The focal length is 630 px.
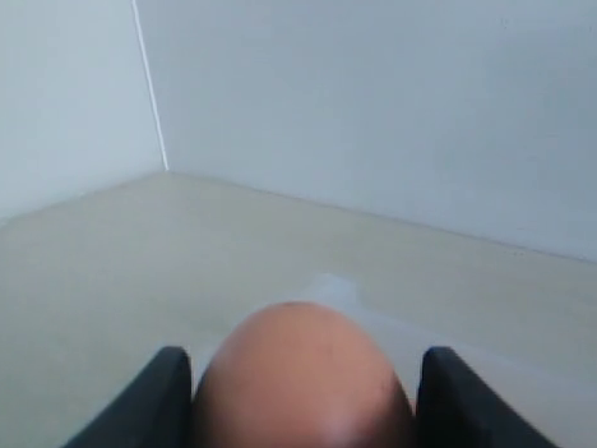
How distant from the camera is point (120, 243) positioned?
657 millimetres

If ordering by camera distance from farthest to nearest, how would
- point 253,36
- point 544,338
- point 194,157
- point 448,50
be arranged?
point 194,157 → point 253,36 → point 448,50 → point 544,338

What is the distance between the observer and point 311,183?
2.187 feet

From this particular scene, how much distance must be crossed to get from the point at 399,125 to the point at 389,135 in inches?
0.63

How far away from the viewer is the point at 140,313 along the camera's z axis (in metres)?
0.493

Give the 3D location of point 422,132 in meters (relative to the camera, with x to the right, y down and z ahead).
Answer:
(0.108, -0.079, 0.542)

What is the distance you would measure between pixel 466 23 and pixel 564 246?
188 mm

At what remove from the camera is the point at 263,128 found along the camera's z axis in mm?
688

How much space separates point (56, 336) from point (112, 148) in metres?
0.398

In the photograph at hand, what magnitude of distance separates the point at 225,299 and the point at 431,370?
0.403m

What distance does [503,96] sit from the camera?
47.8cm

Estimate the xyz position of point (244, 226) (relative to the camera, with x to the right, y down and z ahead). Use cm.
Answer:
(-5.7, 0.3, 65.6)

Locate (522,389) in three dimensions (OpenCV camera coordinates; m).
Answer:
(0.123, 0.091, 0.346)

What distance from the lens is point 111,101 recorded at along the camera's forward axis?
807 millimetres

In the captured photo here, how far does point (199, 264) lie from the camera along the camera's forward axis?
1.886 feet

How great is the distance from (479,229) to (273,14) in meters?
0.285

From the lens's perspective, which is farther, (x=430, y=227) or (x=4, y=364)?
(x=430, y=227)

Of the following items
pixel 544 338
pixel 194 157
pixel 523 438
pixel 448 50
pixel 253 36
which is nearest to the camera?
pixel 523 438

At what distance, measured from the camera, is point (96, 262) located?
2.014 ft

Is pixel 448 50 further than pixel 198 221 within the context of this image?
No

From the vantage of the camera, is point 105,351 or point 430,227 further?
point 430,227

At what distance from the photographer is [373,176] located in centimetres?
60.1

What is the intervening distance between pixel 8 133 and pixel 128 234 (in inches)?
7.52
